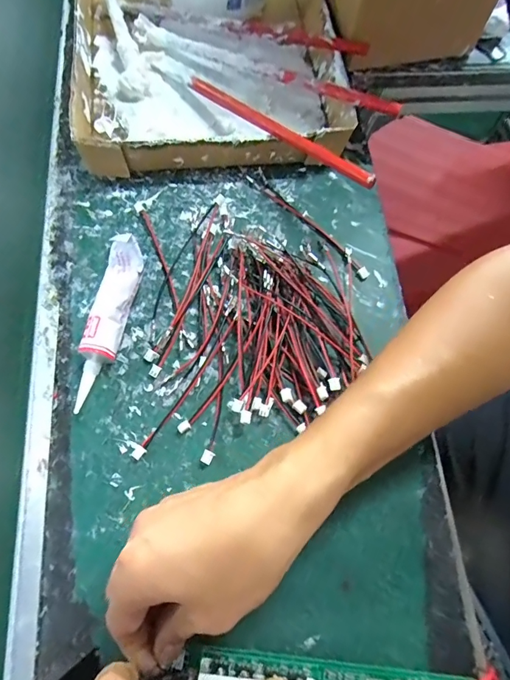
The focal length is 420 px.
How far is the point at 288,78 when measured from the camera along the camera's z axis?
0.38 meters

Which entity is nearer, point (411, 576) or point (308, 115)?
point (411, 576)

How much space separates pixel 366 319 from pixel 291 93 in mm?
236

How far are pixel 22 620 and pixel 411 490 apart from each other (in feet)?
0.86

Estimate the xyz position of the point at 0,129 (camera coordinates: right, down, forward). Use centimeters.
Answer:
(-41.5, -34.4, 68.2)

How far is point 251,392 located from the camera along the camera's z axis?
0.968 ft

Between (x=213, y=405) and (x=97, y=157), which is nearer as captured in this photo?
(x=213, y=405)

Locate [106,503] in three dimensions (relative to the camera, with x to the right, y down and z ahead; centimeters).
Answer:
(-9.8, 10.9, 27.7)

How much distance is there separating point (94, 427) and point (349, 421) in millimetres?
180

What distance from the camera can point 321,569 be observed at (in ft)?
0.88

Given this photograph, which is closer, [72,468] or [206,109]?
[72,468]

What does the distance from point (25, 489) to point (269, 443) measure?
0.553 ft

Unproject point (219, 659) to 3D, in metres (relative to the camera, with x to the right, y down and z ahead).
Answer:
(-0.021, 0.189, 0.246)

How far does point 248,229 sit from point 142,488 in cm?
21.8

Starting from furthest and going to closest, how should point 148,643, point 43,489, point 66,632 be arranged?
point 43,489 → point 66,632 → point 148,643

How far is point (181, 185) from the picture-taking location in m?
0.37

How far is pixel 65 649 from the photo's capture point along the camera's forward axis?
0.820ft

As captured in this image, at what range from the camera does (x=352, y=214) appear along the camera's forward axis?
0.37 m

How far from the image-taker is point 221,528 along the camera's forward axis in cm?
19.2

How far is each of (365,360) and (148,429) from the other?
0.547ft

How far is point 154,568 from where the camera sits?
19.2cm

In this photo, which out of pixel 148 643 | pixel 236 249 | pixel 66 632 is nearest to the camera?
pixel 148 643

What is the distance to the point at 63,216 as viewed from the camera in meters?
0.35
